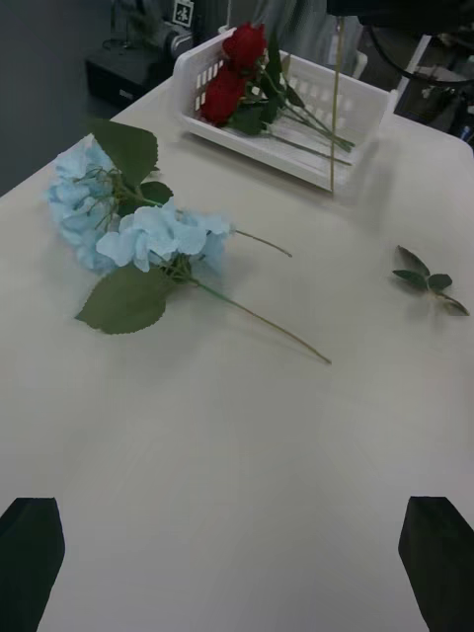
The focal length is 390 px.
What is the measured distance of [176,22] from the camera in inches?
72.47

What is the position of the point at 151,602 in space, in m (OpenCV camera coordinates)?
(-0.063, 0.219, 0.292)

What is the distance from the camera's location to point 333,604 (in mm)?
315

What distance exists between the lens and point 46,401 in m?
0.368

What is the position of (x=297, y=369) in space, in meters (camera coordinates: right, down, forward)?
(0.073, 0.062, 0.449)

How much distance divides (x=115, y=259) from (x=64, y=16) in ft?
11.247

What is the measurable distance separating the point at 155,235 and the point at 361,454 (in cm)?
31.0

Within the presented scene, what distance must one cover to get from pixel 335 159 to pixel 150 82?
5.760 ft

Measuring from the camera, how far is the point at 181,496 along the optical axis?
342 millimetres

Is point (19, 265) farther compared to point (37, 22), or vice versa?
point (37, 22)

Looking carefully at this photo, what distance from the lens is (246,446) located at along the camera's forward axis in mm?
381

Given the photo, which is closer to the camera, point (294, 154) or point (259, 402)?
point (259, 402)

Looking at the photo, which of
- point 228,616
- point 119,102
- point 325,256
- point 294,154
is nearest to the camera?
point 228,616

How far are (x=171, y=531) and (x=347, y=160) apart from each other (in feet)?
2.313

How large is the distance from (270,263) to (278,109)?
1.358 feet

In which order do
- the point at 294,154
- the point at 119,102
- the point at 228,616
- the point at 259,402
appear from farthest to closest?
the point at 119,102 > the point at 294,154 > the point at 259,402 > the point at 228,616

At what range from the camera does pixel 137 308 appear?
1.435 ft

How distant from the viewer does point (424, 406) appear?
45.4 cm

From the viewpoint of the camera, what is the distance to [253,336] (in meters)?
0.465

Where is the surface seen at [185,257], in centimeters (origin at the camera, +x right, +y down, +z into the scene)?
(-6.0, -7.2, 47.1)

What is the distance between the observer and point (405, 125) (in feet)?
3.134

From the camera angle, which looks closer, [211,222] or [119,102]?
[211,222]

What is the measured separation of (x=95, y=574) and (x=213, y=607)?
9.5 centimetres
